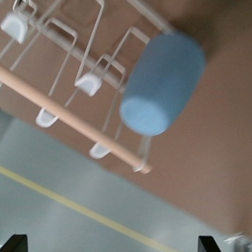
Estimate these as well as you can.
How far ahead of the fingertips, along the gripper's axis, is the light-blue cup at (161, 84)?
(A) 3.2 inches (B) 1.8 inches (C) 1.1 inches (D) 5.7 inches
D
Am I supposed to move up or down in my camera frame to point at the light-blue cup at (161, 84)?
(A) down (B) up
B
What lateral correction lines the TCP up with the light-blue cup at (161, 84)?
(A) left: 1.6 inches (B) right: 1.6 inches
B
